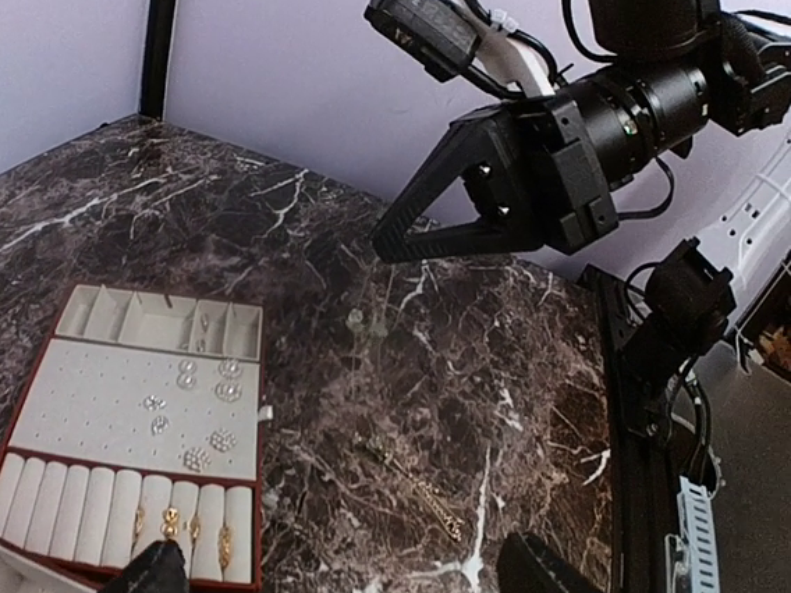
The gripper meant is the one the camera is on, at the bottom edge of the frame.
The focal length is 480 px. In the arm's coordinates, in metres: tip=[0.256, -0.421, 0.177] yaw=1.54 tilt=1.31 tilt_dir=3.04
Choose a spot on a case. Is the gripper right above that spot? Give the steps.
Case: pixel (132, 443)
Going straight down, the gripper lands: below the image
Offset right in the image ≈ -0.087 m
Offset up in the image ≈ 0.107 m
Image right, in the arm's axes = (cos(yaw), sin(yaw)) = (cos(1.54), sin(1.54)) = (0.031, 1.000)
Image up, in the arm's axes = (-sin(yaw), cos(yaw)) = (-1.000, 0.031)
Move = offset right × image right + offset up × image up = -0.087 × (0.031, 1.000) + 0.107 × (-1.000, 0.031) = (-0.110, -0.084) m
New position = tip + move = (0.256, -0.421) + (-0.110, -0.084) = (0.146, -0.505) m
Length of the move = √((-0.110)² + (-0.084)²) = 0.138 m
Lined up (within 0.02 m)? 0.138 ≥ 0.02, so no
